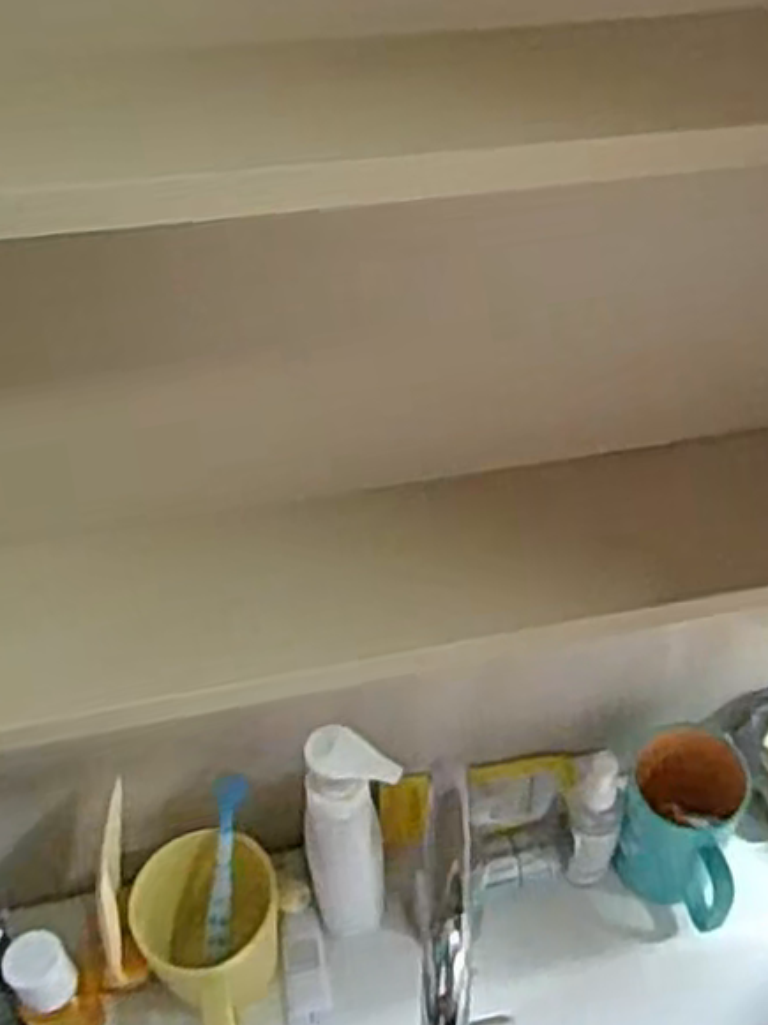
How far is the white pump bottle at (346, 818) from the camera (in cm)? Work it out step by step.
Edges: (351, 728), (351, 939)
Real size ≈ 12.8 cm
Apparent size = 939 − 728 = 211 px
Focal length ≈ 1140 px
Depth = focal length × real size ÷ apparent size = 1140 × 12.8 ÷ 211 = 69.2 cm
